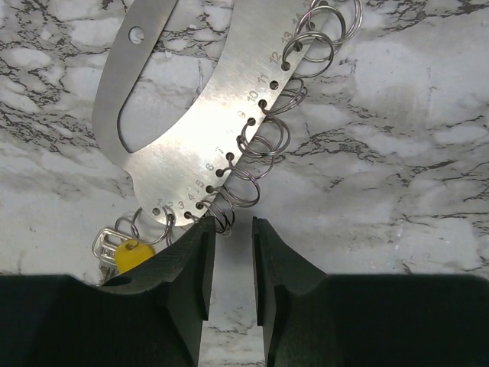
<question>State the lateral offset of the yellow key with respect to the gripper tips.
Options: right: 5.8 centimetres | left: 5.8 centimetres</question>
<answer>left: 5.8 centimetres</answer>
